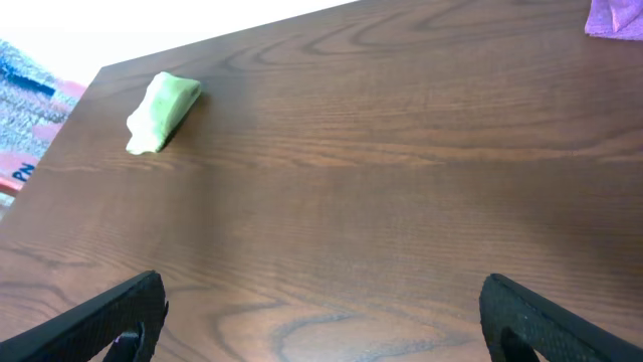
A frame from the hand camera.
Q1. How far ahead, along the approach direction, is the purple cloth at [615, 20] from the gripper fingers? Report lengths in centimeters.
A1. Approximately 31.3 cm.

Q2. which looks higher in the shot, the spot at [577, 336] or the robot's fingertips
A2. The robot's fingertips.

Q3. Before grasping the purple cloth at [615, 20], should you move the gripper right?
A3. Yes.

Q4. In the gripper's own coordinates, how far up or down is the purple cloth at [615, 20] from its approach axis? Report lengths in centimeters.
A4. Up by 8.2 cm.

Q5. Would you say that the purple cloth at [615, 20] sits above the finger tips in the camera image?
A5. Yes.

